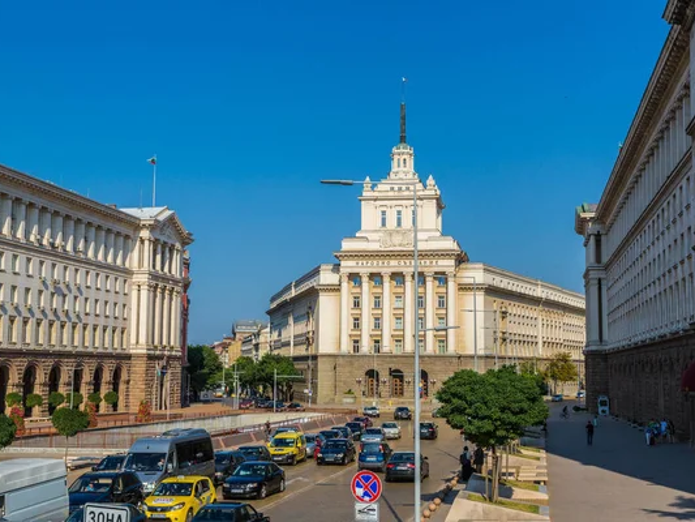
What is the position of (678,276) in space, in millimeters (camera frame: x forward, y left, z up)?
(53964, -19263, -872)

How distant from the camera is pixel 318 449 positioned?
4941 cm

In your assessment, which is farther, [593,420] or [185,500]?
[593,420]

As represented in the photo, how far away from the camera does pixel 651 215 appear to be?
64114 millimetres

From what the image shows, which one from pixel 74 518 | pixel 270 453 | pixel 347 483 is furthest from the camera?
pixel 270 453

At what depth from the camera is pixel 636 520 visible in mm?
27439

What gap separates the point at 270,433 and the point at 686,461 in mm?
31793

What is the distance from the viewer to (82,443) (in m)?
55.0

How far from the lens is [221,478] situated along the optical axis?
38.9 m

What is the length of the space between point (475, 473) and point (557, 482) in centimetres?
415

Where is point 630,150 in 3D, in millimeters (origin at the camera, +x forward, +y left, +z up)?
(71861, -21911, 8532)

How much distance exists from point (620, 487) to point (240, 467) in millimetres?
14519

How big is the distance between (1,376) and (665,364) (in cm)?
5249

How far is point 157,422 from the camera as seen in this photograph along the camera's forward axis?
7468 centimetres

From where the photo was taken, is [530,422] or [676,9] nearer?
[530,422]

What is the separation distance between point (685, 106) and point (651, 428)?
18.7 meters

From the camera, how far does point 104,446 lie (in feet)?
176

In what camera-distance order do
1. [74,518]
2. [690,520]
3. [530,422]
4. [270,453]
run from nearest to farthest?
[74,518] < [690,520] < [530,422] < [270,453]

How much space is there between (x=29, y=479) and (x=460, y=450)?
39179 mm

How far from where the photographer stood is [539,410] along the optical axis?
35006 mm

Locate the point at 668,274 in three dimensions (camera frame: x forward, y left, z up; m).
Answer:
(57.71, -19.95, -0.85)

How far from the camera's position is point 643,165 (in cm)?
6855

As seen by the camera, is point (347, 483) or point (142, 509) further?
point (347, 483)
